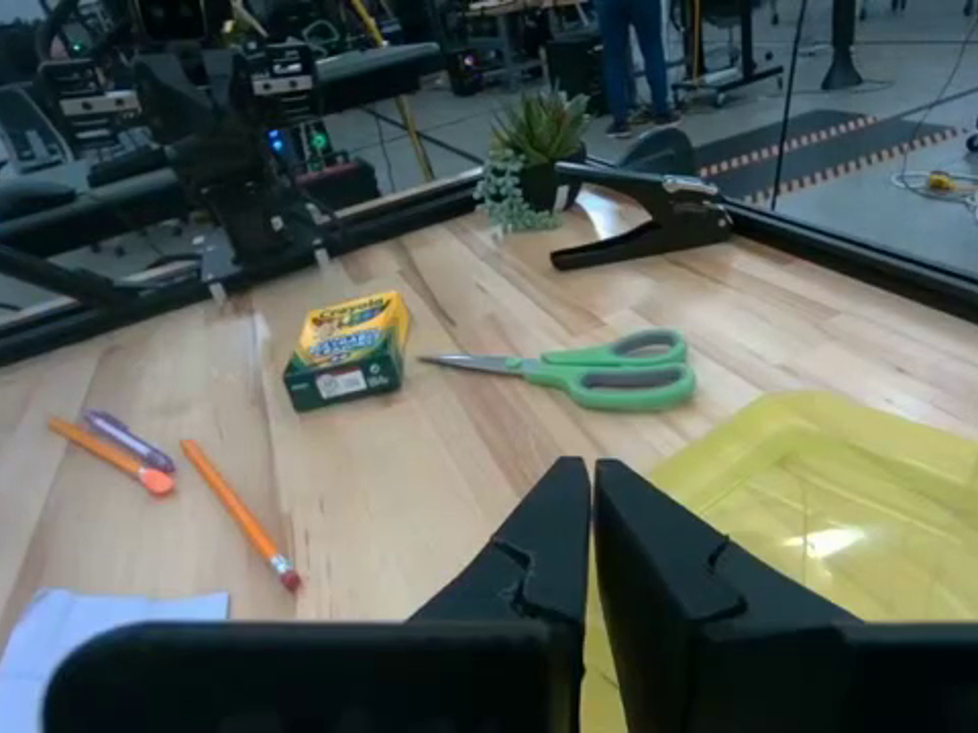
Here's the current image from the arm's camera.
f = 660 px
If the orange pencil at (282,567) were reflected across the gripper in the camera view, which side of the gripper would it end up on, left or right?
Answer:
right
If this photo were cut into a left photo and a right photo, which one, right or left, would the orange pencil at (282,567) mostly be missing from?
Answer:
right
